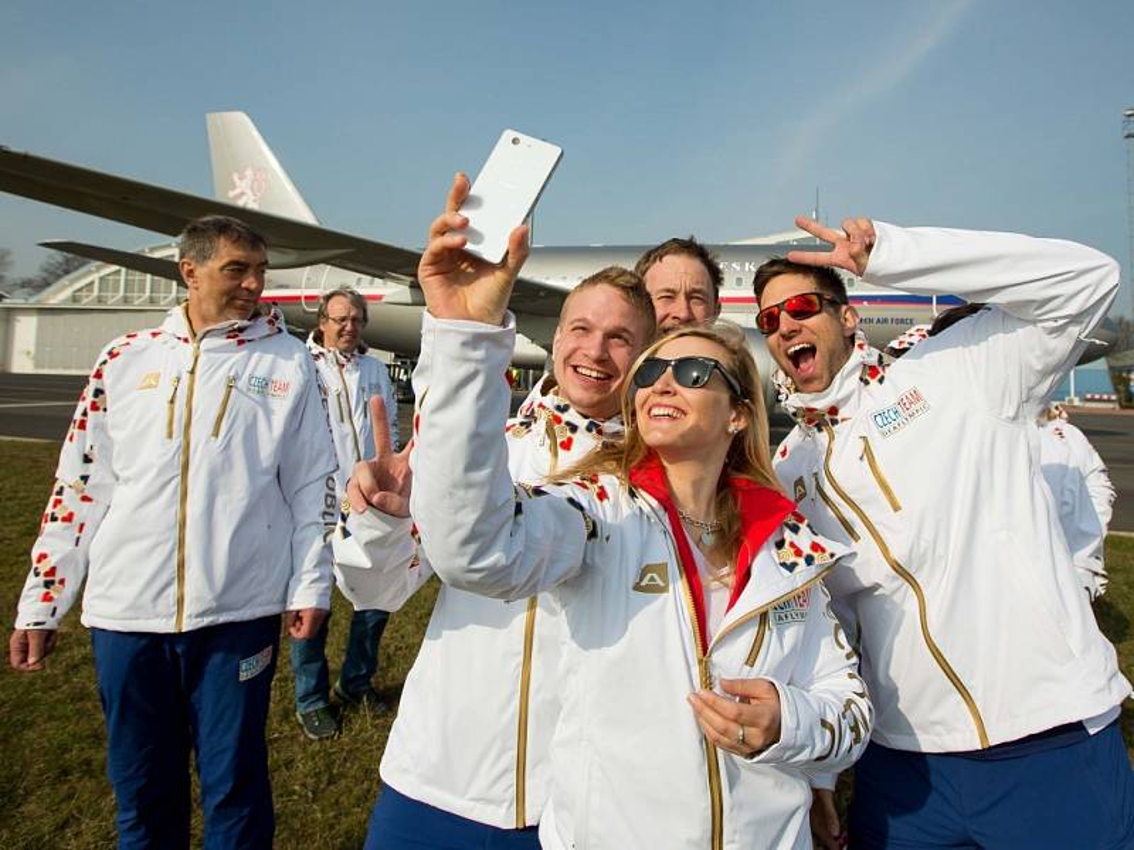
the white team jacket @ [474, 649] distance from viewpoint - 1.15 meters
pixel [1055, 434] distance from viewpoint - 2.69 meters
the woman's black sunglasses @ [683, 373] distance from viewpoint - 1.11 meters
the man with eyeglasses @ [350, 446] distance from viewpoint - 2.87 meters
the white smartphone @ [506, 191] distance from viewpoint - 0.85 meters
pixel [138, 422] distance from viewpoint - 1.68 meters
